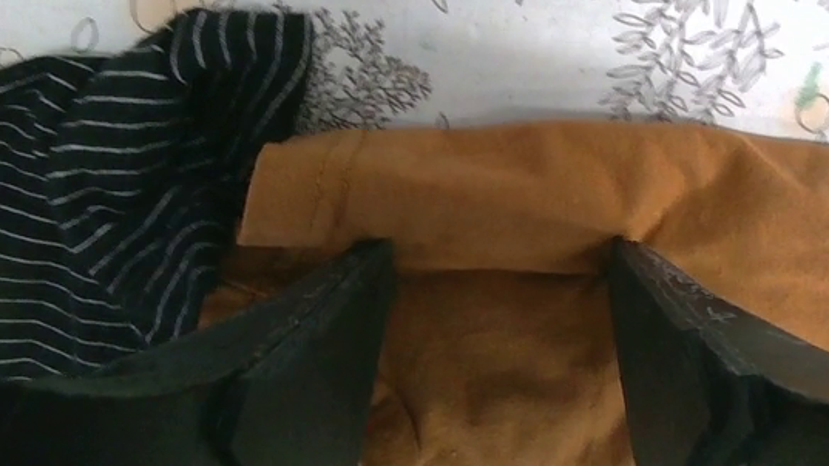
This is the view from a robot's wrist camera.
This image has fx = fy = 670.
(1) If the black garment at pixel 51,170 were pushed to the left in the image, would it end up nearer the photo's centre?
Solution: no
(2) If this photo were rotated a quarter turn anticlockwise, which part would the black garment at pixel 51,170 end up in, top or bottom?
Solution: bottom
